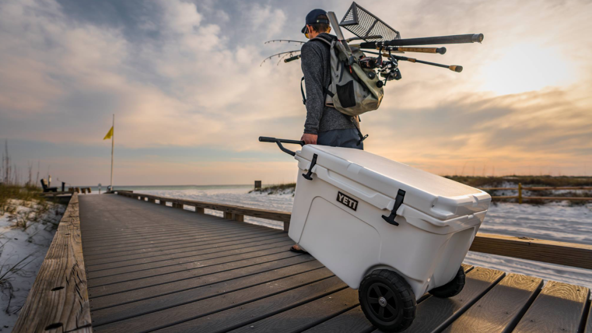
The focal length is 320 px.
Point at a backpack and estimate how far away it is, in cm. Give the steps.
Position in the image: (349, 81)
Endpoints: (320, 37), (365, 112)
Size in pixels = √((365 - 320)² + (112 - 37)²) = 87 px
Actual size ≈ 46.1 cm
Distance from the camera = focal length × actual size / size in pixels = 320 × 46.1 / 87 = 169.6 cm
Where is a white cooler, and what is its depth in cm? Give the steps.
Position in the image: (363, 224)
Endpoints: (296, 194), (472, 240)
Size in pixels = √((472 - 296)² + (240 - 194)²) = 182 px
Actual size ≈ 68.3 cm
Distance from the camera = focal length × actual size / size in pixels = 320 × 68.3 / 182 = 120.1 cm
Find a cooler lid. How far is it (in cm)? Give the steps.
Position in the image: (402, 178)
Endpoints: (302, 148), (485, 209)
Size in pixels = √((485 - 302)² + (209 - 148)²) = 193 px
Actual size ≈ 70.9 cm
Distance from the camera = focal length × actual size / size in pixels = 320 × 70.9 / 193 = 117.6 cm
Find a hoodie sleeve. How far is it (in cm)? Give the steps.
Position in the image: (313, 87)
Endpoints: (308, 42), (314, 134)
Size in pixels = √((314 - 308)² + (134 - 42)²) = 92 px
Actual size ≈ 50.9 cm
Distance from the camera = focal length × actual size / size in pixels = 320 × 50.9 / 92 = 177.0 cm
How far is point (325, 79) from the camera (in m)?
1.84
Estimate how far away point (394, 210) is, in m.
1.09
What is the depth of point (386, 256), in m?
1.16
